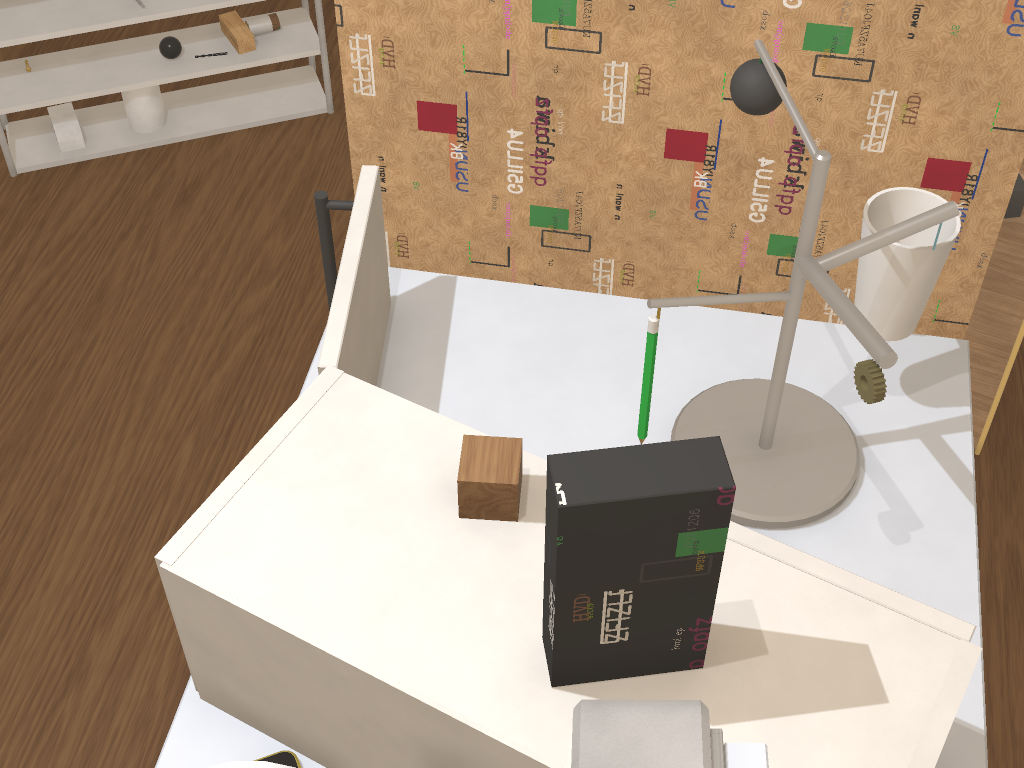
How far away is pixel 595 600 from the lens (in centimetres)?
76.9

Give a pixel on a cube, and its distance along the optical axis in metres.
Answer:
[490, 478], 0.887 metres

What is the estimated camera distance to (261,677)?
92.3cm

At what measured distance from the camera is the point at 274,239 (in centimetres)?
261.1

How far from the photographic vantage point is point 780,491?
1114mm

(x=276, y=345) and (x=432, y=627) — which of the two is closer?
(x=432, y=627)

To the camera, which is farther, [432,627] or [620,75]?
[620,75]

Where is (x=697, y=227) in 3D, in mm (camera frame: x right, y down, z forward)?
(168, -141, 1289)

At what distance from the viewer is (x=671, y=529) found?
2.399ft

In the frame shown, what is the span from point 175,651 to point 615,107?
1.158 metres

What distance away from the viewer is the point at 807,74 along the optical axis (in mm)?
1153

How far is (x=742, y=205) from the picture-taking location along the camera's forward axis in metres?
1.262

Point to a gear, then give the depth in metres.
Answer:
(870, 381), 0.916 metres

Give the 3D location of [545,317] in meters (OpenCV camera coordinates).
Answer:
(0.030, -0.059, 1.265)

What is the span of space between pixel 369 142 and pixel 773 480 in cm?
47.5

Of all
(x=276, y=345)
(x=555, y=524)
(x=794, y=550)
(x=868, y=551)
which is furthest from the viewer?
(x=276, y=345)

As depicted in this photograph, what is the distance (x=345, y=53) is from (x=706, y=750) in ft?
2.590

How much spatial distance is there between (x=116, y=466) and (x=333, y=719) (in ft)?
4.705

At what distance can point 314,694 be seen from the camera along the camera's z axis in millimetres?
897
